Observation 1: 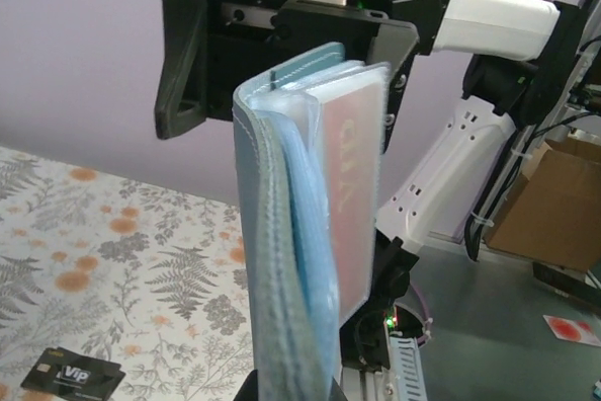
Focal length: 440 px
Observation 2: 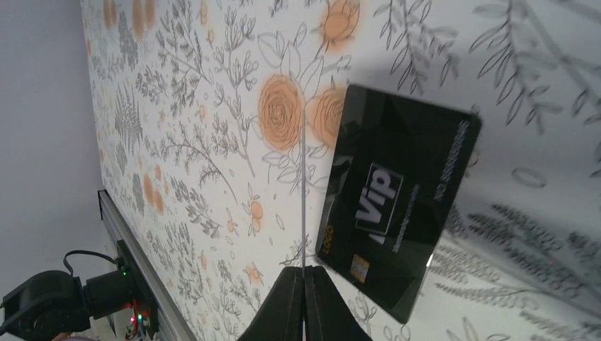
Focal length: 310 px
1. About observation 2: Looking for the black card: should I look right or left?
Right
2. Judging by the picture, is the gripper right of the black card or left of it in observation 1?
Right
